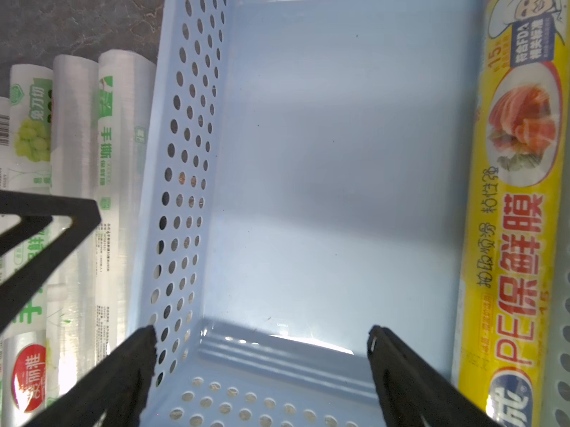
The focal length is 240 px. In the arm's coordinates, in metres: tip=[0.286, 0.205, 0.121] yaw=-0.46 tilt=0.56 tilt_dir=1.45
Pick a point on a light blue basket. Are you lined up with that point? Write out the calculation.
Light blue basket: pixel (302, 239)
Going straight down, the gripper lands at: (286, 282)
Gap right in the picture ≈ 0.013 m
Gap up in the picture ≈ 0.034 m
Picture right, in the arm's axes = (cos(yaw), sin(yaw)) = (cos(-0.46), sin(-0.46)) = (0.896, -0.444)
Picture up, in the arm's axes = (-sin(yaw), cos(yaw)) = (0.444, 0.896)
Move = gap right * picture right + gap up * picture up = 0.013 * (0.896, -0.444) + 0.034 * (0.444, 0.896) = (0.027, 0.025) m
Target = tip + move = (0.286, 0.205) + (0.027, 0.025) = (0.313, 0.230) m
Length of the move = sqrt(0.027^2 + 0.025^2) = 0.037 m
Lined up (within 0.02 m)? 0.037 >= 0.02, so no
